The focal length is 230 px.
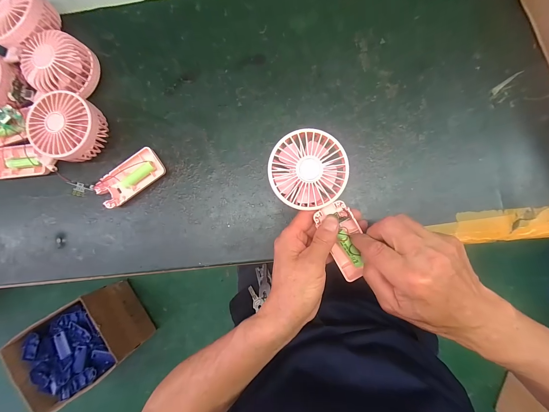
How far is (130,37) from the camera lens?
0.349 meters

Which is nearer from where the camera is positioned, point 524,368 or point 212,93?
point 524,368

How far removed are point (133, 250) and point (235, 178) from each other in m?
0.174

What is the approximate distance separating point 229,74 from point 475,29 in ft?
1.093

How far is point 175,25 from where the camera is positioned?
34.1 cm

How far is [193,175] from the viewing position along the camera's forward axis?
32.9cm

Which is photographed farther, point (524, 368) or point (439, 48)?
point (439, 48)

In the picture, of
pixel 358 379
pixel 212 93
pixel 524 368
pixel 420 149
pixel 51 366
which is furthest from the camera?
pixel 51 366

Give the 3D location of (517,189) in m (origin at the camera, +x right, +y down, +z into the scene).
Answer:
(0.311, -0.022, 0.301)

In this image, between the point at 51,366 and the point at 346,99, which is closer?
the point at 346,99

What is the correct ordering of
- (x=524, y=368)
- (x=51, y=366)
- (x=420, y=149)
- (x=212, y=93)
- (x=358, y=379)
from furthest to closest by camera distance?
(x=51, y=366) > (x=212, y=93) > (x=420, y=149) > (x=358, y=379) > (x=524, y=368)

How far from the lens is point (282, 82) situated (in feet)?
1.067

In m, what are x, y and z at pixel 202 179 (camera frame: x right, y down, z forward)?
(-0.100, -0.037, 0.328)

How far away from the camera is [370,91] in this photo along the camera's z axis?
1.040 ft

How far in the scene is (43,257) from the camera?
33.4 centimetres

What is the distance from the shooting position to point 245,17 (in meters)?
0.338

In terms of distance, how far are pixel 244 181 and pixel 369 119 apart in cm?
18.7

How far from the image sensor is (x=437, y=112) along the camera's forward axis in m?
0.307

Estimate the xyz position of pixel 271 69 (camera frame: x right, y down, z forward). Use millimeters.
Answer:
(-4, -191, 328)

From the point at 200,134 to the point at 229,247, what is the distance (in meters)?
0.164

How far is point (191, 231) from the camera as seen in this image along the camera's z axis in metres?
0.327

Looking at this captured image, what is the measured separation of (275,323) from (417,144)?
281 millimetres

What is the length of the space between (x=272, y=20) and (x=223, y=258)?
1.122 feet
